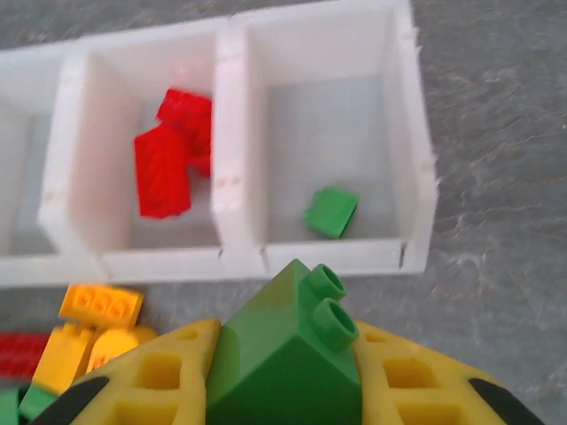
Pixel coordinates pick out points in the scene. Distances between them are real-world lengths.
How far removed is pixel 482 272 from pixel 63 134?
0.314 m

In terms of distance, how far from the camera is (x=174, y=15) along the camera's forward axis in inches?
13.89

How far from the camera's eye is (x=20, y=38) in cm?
37.8

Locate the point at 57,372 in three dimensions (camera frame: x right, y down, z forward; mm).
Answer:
(-167, 118, 249)

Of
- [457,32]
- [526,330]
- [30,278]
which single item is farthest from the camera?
[457,32]

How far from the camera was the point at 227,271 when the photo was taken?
0.239 m

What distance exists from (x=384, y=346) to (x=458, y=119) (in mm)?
258

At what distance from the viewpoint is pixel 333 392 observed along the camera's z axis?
6.2 cm

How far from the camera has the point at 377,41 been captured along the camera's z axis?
249mm

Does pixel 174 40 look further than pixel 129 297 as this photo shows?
No

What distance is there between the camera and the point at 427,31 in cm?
30.4

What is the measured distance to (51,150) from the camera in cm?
23.8

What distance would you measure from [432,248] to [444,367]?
0.685 feet

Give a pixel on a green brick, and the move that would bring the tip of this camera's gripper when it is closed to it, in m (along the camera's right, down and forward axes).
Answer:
(283, 363), offset (-0.001, -0.008, -0.034)

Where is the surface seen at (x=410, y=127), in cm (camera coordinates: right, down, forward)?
(7.3, -4.8, 20.3)

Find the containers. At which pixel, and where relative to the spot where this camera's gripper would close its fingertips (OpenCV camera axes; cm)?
(240,257), offset (-3.1, -0.4, 13.7)

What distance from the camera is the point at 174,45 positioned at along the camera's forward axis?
25.3 centimetres

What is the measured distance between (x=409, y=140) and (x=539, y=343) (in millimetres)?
168

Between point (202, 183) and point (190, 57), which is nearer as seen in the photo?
point (190, 57)
